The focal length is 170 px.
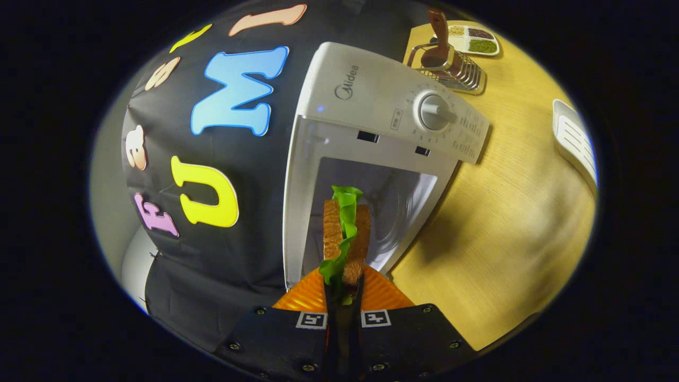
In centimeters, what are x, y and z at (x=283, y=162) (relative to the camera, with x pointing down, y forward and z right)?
(-11.2, 49.5, -17.7)

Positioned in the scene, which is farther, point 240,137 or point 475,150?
point 240,137

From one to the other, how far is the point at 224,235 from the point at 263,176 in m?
0.377

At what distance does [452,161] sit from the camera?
0.682 feet

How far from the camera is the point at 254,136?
434 mm

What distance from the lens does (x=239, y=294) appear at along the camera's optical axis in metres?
0.622

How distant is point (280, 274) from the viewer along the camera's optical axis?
2.273 feet

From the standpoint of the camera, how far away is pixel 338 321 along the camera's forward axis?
2.45 inches

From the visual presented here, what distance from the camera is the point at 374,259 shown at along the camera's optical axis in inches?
14.55

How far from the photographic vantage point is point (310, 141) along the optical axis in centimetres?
14.3

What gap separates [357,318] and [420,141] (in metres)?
0.164

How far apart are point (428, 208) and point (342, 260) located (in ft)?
0.710

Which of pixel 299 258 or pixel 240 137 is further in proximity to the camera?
pixel 240 137

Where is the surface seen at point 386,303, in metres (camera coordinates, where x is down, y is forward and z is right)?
(0.067, 0.071, 0.025)

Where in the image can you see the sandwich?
(345, 233)

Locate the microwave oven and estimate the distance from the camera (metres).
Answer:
[371,106], 0.115 metres

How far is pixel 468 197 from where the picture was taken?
0.697ft

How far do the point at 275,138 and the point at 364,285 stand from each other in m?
0.487
